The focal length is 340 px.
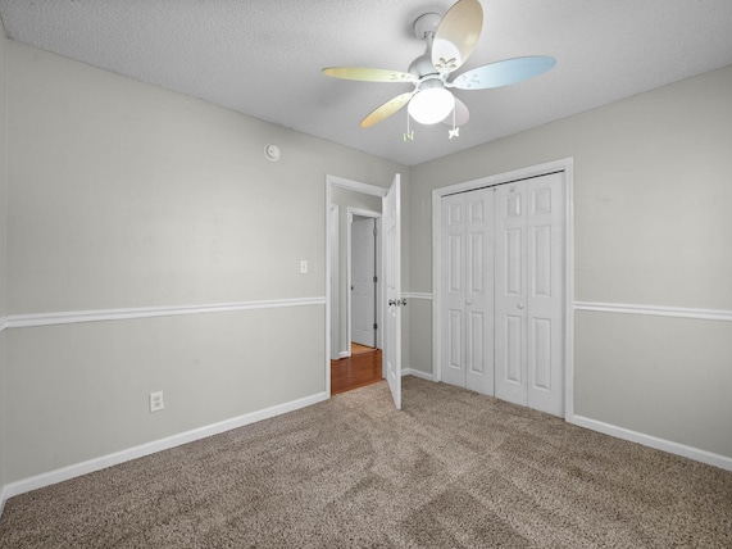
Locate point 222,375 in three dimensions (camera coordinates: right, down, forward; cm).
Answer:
(-107, 75, 252)

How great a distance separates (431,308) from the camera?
373cm

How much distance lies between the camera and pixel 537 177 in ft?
9.41

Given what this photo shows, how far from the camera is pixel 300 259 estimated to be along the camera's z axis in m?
2.98

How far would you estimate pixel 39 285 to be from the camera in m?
1.85

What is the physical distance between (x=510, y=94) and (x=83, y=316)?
119 inches

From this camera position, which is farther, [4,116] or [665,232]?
[665,232]

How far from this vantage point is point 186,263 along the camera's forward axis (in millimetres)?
2368

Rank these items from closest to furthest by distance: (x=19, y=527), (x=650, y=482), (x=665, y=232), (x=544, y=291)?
(x=19, y=527) < (x=650, y=482) < (x=665, y=232) < (x=544, y=291)

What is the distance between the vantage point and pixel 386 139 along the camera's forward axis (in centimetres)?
313

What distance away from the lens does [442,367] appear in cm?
363

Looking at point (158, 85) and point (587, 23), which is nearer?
point (587, 23)

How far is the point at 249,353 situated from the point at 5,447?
134cm

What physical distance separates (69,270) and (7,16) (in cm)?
125

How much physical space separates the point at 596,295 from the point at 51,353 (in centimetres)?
355

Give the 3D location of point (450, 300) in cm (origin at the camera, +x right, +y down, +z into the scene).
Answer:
(89, 28, 356)

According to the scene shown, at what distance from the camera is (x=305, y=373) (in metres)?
3.01

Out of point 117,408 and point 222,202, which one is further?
point 222,202

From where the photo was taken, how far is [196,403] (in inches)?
94.5

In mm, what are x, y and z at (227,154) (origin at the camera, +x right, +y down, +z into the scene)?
(-1044, -905, 2563)

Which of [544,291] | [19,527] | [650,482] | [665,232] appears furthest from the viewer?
[544,291]

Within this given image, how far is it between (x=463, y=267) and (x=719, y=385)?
194 cm

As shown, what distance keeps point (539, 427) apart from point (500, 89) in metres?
2.44
